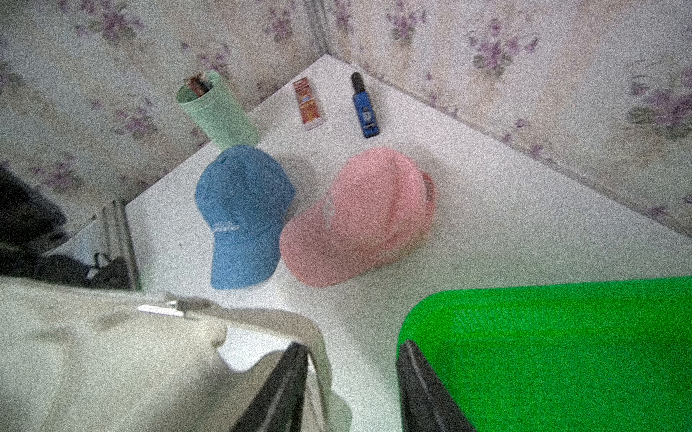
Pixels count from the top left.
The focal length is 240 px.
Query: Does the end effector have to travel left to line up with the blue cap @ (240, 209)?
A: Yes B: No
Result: A
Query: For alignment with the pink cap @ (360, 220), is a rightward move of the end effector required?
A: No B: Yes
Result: B
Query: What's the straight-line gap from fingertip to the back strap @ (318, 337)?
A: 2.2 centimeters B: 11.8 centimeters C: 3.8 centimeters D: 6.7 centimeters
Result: A
